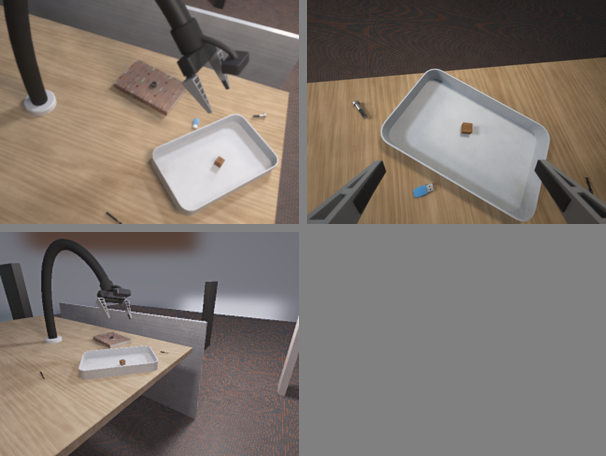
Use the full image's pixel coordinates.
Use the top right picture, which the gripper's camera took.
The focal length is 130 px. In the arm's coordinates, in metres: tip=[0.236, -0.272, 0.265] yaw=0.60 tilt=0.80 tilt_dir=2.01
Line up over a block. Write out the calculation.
Block: at (466, 128)
Going straight down, the gripper lands at: (444, 162)
Error right in the image ~ 0.045 m
Error up in the image ~ 0.065 m
Image right, in the arm's axes = (cos(yaw), sin(yaw)) = (cos(0.60), sin(0.60)) = (0.825, 0.565)
Image up, in the arm's axes = (-sin(yaw), cos(yaw)) = (-0.565, 0.825)
Move = error right * image right + error up * image up = 0.045 * (0.825, 0.565) + 0.065 * (-0.565, 0.825) = (0.000, 0.079) m
Goal = tip + move = (0.236, -0.272) + (0.000, 0.079) = (0.236, -0.193) m
Length of the move = sqrt(0.000**2 + 0.079**2) = 0.079 m
Lined up already (within 0.02 m)? 0.079 >= 0.02, so no
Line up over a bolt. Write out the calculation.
Bolt: at (359, 109)
Going straight down, the gripper lands at: (444, 162)
Error right in the image ~ -0.172 m
Error up in the image ~ 0.103 m
Image right, in the arm's axes = (cos(yaw), sin(yaw)) = (cos(0.60), sin(0.60)) = (0.825, 0.565)
Image up, in the arm's axes = (-sin(yaw), cos(yaw)) = (-0.565, 0.825)
Move = error right * image right + error up * image up = -0.172 * (0.825, 0.565) + 0.103 * (-0.565, 0.825) = (-0.200, -0.012) m
Goal = tip + move = (0.236, -0.272) + (-0.200, -0.012) = (0.036, -0.284) m
Length of the move = sqrt((-0.200)**2 + (-0.012)**2) = 0.200 m
Lined up already (within 0.02 m)? 0.200 >= 0.02, so no
